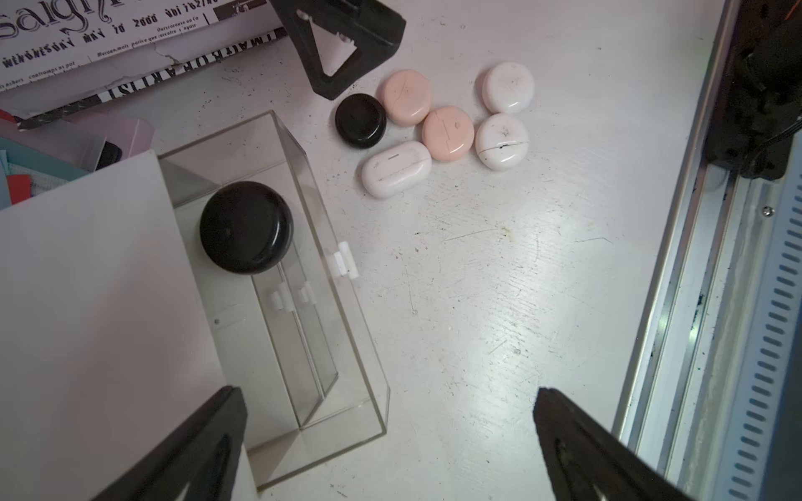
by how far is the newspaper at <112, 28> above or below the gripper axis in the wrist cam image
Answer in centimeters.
Up 13.2cm
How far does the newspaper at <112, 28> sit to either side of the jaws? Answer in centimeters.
Left 23.0cm
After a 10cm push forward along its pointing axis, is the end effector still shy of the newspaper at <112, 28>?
Yes
